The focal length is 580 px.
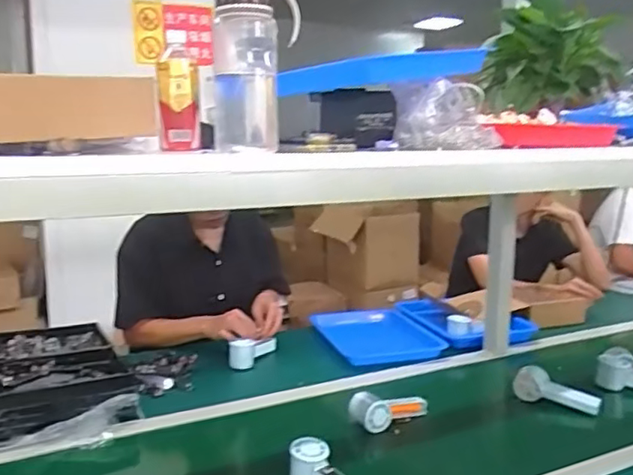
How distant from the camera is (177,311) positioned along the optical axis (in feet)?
4.981

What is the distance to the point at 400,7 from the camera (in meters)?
1.574

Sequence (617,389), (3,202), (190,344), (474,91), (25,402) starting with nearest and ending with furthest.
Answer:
(3,202)
(474,91)
(25,402)
(617,389)
(190,344)

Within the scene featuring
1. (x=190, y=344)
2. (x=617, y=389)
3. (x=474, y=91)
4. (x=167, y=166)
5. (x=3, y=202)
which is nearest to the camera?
(x=3, y=202)

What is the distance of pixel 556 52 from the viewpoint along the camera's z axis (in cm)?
109.5

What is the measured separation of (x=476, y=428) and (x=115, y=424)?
65.9 centimetres

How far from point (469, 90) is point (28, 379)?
0.933 m

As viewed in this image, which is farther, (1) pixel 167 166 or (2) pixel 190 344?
(2) pixel 190 344

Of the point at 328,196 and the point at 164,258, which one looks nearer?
the point at 328,196

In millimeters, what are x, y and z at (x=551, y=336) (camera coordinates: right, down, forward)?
(600, 254, 1547)

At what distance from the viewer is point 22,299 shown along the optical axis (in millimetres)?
2562

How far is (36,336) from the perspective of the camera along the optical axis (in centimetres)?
127.4

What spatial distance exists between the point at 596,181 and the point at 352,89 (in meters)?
0.375

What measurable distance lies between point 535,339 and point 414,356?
36.3 centimetres

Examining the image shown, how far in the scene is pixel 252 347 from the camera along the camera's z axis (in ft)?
4.454

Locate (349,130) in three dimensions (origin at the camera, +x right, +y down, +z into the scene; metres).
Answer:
(0.047, -0.154, 0.845)

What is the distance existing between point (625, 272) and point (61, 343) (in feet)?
6.525

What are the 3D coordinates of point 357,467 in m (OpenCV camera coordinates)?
(0.064, 0.370, 0.950)

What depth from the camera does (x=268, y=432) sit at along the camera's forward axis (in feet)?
3.734

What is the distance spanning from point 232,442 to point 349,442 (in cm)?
25.3

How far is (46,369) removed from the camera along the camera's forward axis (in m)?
1.119

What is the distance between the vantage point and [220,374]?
1.288m

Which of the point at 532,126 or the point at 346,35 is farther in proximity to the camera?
the point at 346,35
